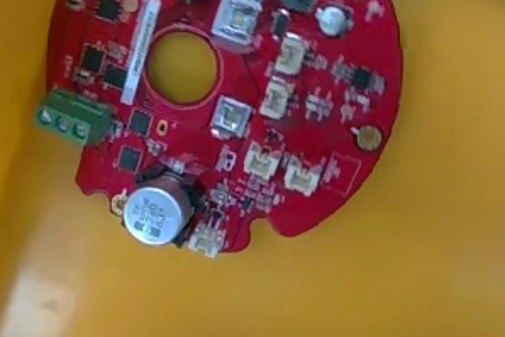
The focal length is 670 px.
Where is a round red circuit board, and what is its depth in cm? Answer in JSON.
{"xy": [229, 66], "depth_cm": 16.7}
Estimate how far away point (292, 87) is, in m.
0.17
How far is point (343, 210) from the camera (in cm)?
19.0
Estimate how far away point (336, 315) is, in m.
0.20
